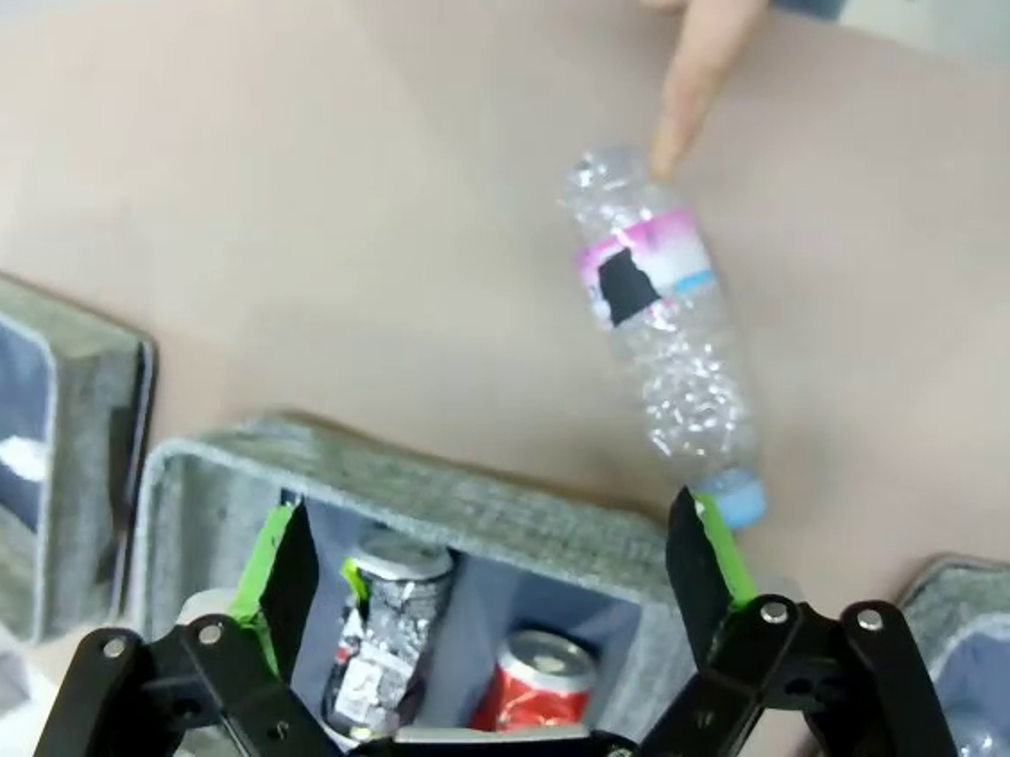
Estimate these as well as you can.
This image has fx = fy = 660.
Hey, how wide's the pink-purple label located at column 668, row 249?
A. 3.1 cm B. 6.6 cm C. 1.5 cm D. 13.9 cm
A.
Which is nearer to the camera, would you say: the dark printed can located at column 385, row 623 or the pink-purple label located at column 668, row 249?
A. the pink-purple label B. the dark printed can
A.
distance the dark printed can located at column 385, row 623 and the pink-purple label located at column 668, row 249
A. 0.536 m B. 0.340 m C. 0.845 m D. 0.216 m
D.
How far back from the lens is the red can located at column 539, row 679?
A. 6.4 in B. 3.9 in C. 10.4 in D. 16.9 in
C.
